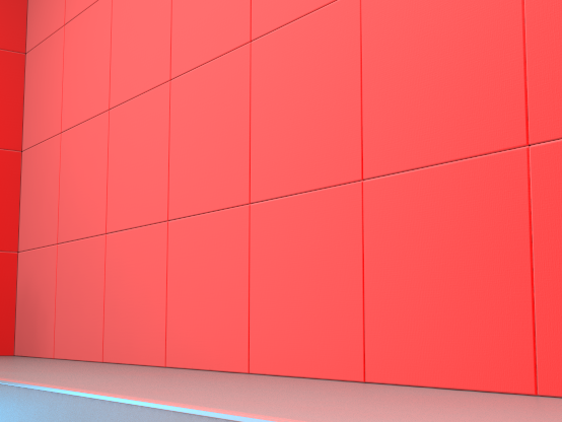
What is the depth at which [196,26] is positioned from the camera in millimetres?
3031

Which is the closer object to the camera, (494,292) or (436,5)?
(494,292)

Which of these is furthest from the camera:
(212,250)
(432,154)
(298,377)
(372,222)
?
(212,250)

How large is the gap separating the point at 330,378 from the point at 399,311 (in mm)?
303

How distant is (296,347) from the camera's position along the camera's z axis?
8.01ft

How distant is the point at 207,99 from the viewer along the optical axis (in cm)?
293

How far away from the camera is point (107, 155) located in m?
3.53

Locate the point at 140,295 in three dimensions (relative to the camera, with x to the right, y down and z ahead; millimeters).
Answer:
(-505, 305, 3200)

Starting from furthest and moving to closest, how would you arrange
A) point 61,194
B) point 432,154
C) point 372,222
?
point 61,194 > point 372,222 > point 432,154

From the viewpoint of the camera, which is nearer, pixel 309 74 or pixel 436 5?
pixel 436 5

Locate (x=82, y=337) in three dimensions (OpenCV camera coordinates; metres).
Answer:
(-0.80, 0.51, 3.58)

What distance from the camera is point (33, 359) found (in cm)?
370

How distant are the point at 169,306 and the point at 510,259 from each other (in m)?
1.43

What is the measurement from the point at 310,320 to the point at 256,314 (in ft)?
0.84

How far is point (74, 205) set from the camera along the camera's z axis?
12.3 ft

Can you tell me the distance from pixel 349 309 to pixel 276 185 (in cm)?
48

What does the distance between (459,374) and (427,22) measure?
0.81 meters

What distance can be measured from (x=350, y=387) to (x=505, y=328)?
0.37 m

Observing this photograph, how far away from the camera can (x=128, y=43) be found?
345 cm

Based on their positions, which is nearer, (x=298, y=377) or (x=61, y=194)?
(x=298, y=377)

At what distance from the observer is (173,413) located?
1.37 meters

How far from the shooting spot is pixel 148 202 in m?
3.21

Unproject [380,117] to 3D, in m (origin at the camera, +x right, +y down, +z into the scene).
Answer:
(0.24, -0.23, 2.25)
